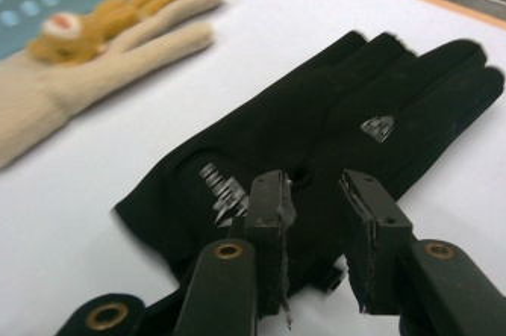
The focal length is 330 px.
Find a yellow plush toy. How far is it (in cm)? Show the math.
Location: (73, 38)
Edges: (27, 49), (150, 16)
Size in the image = √((150 − 27)² + (49 − 16)²) = 127 px
Real size ≈ 7.9 cm
Distance = focal length × real size ÷ size in the image = 330 × 7.9 ÷ 127 = 20.5 cm
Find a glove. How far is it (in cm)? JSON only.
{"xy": [24, 94], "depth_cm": 18.9}
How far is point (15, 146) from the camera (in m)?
0.182
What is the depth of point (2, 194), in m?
0.177
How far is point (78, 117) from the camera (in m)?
0.201
